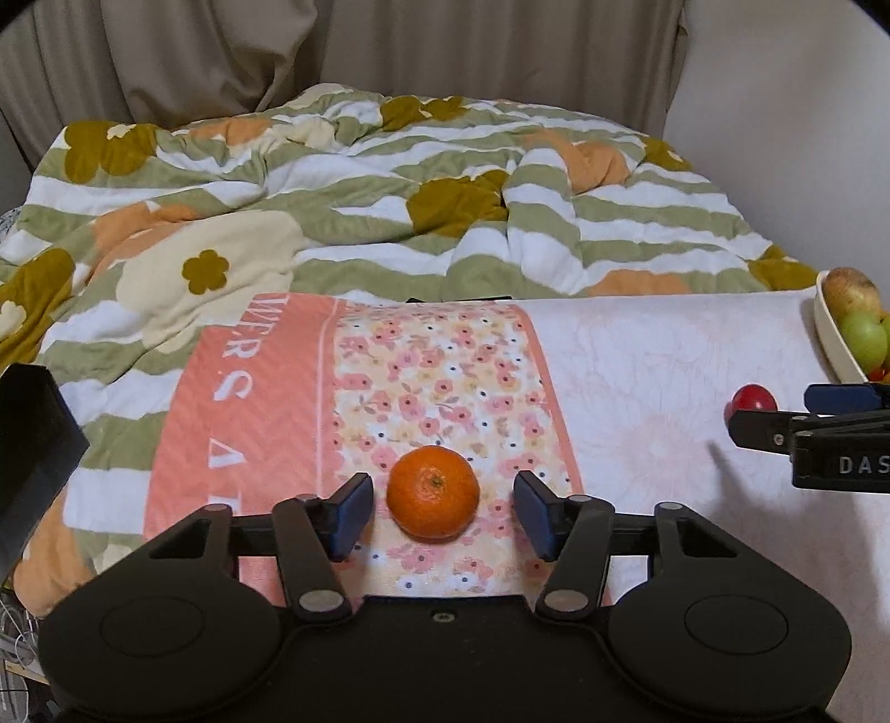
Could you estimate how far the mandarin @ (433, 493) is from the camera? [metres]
0.145 m
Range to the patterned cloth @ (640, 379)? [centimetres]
21.5 cm
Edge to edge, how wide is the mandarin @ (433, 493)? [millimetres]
35 mm
